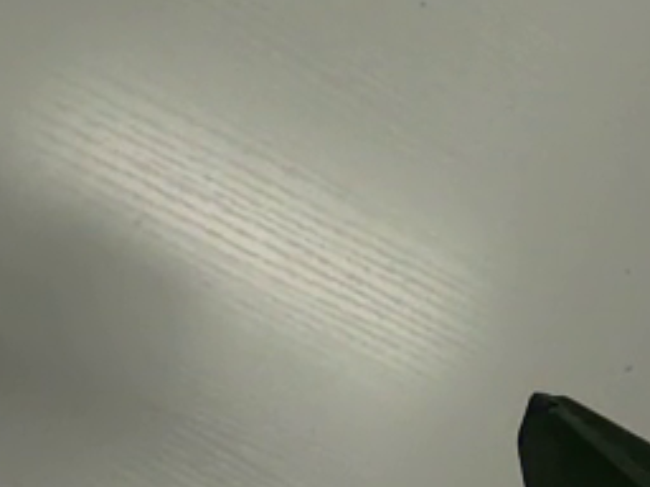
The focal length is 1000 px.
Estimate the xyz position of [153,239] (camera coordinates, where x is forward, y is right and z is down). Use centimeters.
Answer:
(37.5, -6.5, -0.1)

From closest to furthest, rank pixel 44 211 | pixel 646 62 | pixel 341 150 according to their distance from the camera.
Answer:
1. pixel 44 211
2. pixel 341 150
3. pixel 646 62

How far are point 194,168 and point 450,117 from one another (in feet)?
0.339

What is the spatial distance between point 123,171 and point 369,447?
5.72 inches

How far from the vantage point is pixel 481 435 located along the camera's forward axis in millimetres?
408

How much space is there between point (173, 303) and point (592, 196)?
0.575 ft

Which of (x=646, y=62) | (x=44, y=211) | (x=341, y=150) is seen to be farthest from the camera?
(x=646, y=62)

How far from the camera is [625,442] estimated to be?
0.389 ft

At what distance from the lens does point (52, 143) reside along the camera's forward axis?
36.6 cm

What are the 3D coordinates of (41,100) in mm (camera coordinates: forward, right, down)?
(364, -105, -53)

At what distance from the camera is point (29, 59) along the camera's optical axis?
14.28 inches

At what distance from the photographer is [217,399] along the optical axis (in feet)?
1.257

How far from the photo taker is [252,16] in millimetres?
381

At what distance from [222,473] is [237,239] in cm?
9.1

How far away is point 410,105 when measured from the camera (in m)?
0.396

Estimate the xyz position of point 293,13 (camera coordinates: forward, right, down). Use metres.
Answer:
(0.384, -0.013, -0.088)

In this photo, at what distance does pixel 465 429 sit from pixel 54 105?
0.674ft

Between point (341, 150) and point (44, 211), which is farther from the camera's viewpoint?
point (341, 150)

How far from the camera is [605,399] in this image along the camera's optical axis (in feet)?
1.377

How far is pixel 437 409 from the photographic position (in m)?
0.403

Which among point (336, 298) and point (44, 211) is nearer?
point (44, 211)

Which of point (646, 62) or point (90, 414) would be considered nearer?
point (90, 414)

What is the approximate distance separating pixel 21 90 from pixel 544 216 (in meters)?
0.211
